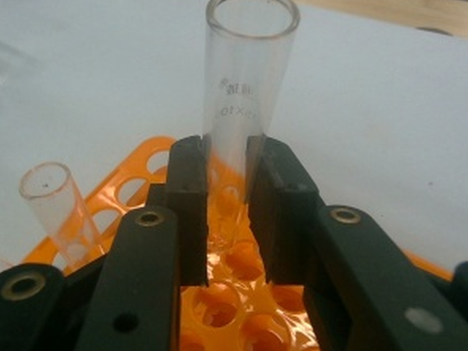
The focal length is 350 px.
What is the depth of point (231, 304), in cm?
13.9
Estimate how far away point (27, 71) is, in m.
0.34
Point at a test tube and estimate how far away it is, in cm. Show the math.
Position in the image: (49, 190)
Endpoints: (42, 227), (83, 200)
Apparent size = √((83 − 42)² + (227 − 200)²) = 49 px
True size ≈ 1.5 cm
Depth = focal length × true size ÷ apparent size = 350 × 1.5 ÷ 49 = 10.7 cm
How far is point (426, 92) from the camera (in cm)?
25.7
